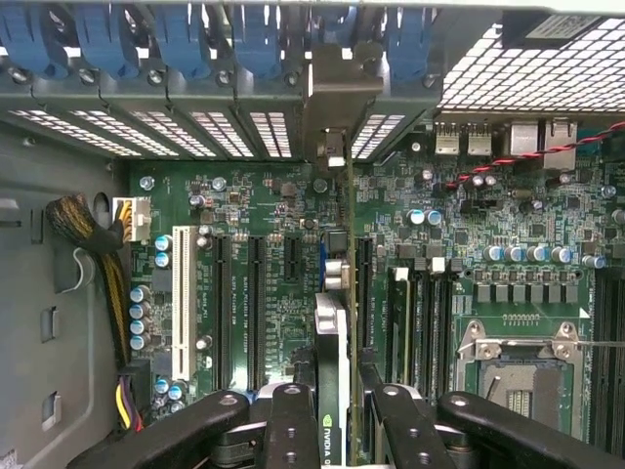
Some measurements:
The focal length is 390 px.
> Tell me the distance from the viewpoint to the CPU socket located at (518, 362). (Unit: cm) Round it. Number only.
22
> What is the depth value of the spot at pixel (544, 142)? (Unit: cm) Round it. Number only.
20
> How far into the scene is the green motherboard located at (269, 206), counting from the camera? (Unit: cm) Round it. Number only.
22
